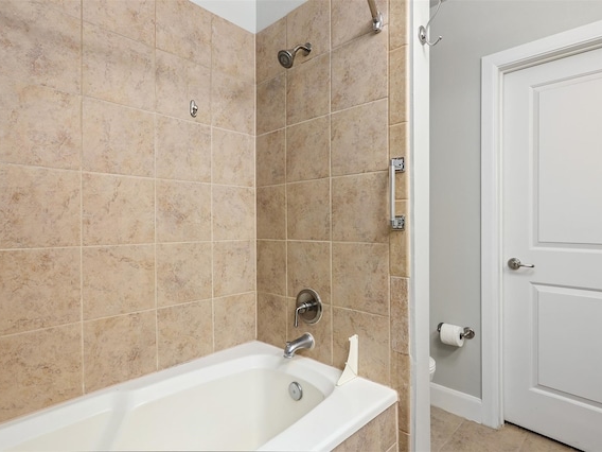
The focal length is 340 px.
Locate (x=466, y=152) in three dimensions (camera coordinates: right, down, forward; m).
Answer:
(0.95, -0.42, 1.99)

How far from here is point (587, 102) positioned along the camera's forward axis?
1.68 m

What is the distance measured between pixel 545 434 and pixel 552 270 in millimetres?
873

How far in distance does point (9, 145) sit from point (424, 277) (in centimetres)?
144

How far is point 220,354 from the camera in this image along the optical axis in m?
1.57

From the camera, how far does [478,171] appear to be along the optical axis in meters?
1.95

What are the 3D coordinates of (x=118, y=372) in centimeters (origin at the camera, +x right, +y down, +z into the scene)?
(-69, 55, 127)

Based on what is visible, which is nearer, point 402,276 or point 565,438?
point 402,276

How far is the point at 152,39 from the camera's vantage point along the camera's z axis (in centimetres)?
136

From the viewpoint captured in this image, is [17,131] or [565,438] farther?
[565,438]

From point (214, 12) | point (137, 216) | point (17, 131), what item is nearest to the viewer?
point (17, 131)

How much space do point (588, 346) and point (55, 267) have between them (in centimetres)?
234

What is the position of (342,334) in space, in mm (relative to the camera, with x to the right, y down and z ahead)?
(169, 440, 1393)

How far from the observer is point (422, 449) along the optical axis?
1.26 m

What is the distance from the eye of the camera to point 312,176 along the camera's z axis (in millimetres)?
1486

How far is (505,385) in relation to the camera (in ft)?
6.41

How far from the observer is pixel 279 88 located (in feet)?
5.34

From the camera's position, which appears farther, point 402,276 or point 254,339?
point 254,339

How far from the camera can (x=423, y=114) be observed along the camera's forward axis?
49.2 inches

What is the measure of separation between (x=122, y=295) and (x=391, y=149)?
114 centimetres

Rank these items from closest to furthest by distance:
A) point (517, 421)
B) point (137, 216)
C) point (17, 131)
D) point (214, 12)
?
point (17, 131)
point (137, 216)
point (214, 12)
point (517, 421)

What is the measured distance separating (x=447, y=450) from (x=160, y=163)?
1.95m

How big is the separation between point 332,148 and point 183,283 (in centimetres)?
85
